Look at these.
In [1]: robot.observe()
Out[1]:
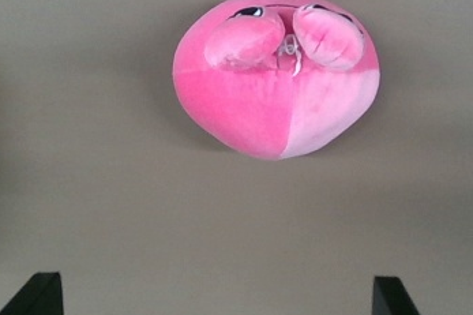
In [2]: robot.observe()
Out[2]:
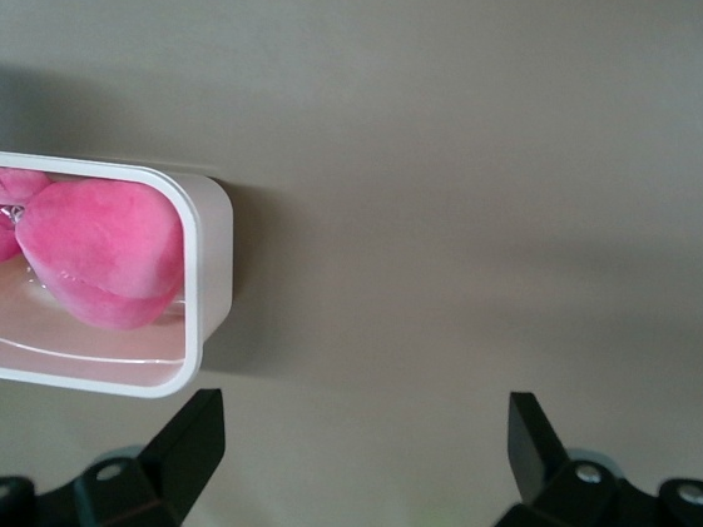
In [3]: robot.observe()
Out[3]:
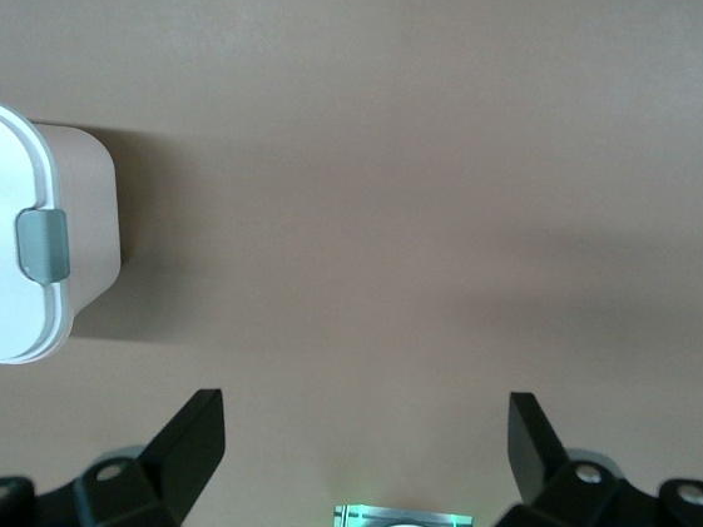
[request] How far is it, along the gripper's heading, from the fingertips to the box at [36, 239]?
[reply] The axial distance from the jaws to the box at [36, 239] is 25.5 cm.
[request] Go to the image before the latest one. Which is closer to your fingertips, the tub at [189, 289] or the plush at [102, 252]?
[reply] The jaws are nearer to one of the tub at [189, 289] and the plush at [102, 252], namely the tub.
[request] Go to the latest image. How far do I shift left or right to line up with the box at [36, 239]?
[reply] The side-to-side move that centers the gripper on the box at [36, 239] is 30.2 cm to the left.
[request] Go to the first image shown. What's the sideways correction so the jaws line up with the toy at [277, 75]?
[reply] With respect to the gripper tips, the lateral displacement of the toy at [277, 75] is 2.7 cm to the right.
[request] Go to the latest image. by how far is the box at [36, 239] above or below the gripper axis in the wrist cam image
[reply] In the wrist view, the vertical jog that puts the tool tip in line with the box at [36, 239] is 2.1 cm up.
